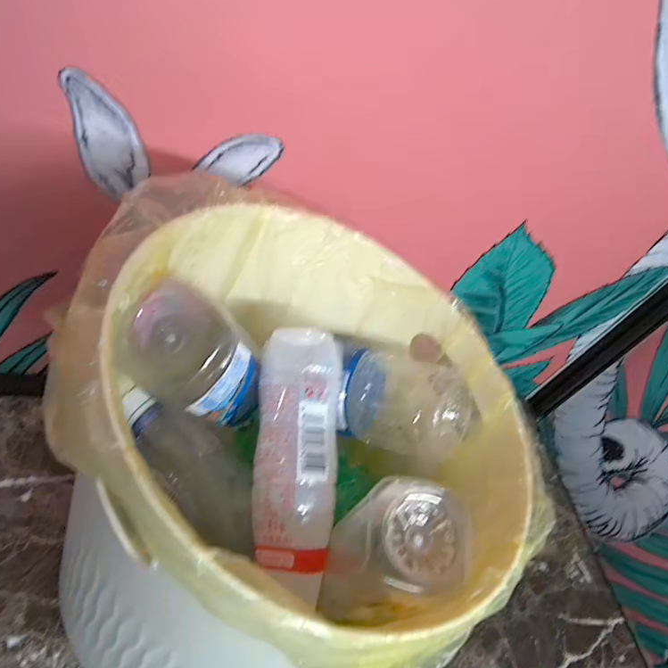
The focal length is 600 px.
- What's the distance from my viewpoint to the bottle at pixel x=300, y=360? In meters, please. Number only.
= 0.386
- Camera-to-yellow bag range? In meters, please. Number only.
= 0.421
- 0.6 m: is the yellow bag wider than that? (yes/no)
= no
